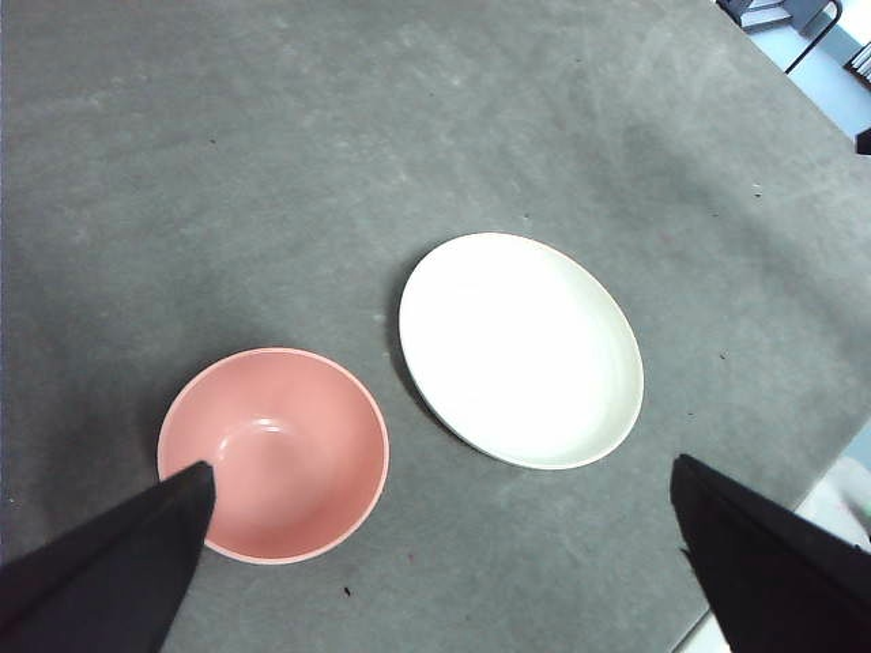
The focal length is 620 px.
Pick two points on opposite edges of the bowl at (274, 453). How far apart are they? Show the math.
Physical size ≈ 12.2 cm
Edge pixels: (213, 365), (341, 542)
Size in the image = √((341 - 213)² + (542 - 365)²) = 218 px
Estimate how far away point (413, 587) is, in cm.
38.1
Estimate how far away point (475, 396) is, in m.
0.46
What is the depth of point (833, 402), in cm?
59.5
